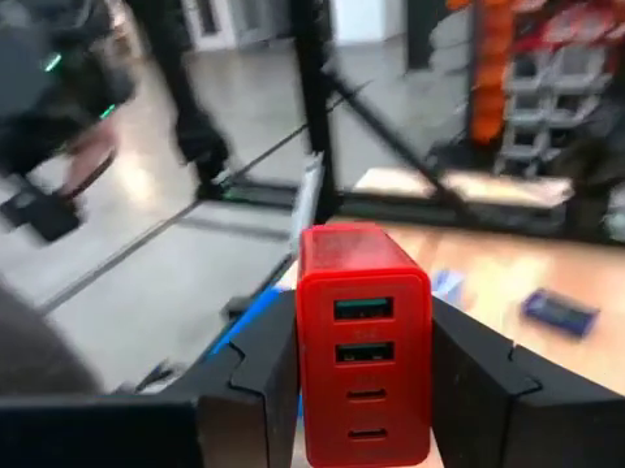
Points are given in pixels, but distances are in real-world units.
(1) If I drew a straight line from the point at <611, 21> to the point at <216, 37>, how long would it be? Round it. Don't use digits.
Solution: five hundred twenty-eight centimetres
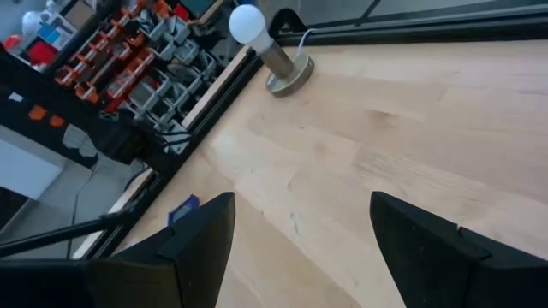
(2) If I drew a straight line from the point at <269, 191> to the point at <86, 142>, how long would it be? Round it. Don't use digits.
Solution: two hundred fifty-three centimetres
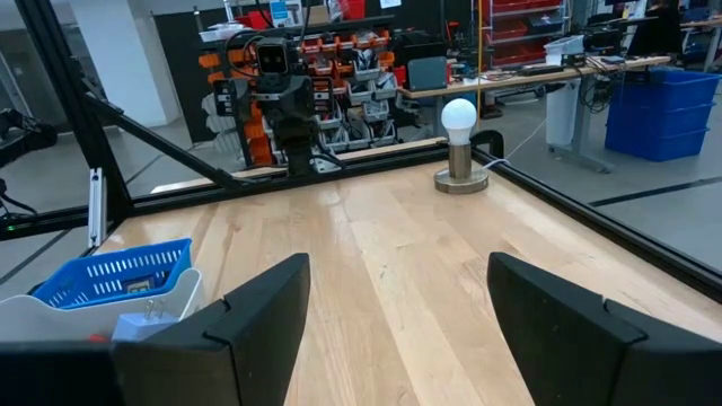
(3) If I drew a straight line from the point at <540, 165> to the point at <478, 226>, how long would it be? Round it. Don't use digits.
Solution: two hundred eighty-three centimetres
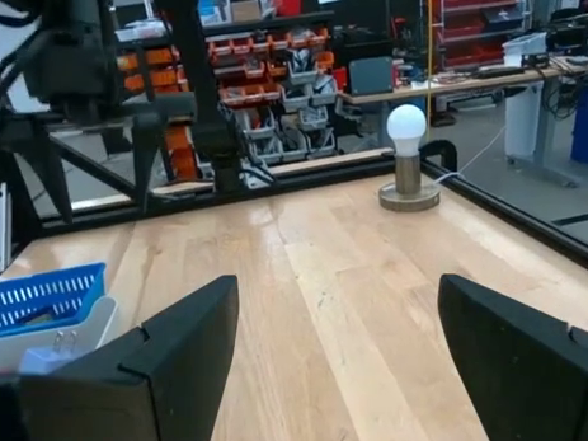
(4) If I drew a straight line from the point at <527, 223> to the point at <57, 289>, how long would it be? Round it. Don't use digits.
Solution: sixty centimetres
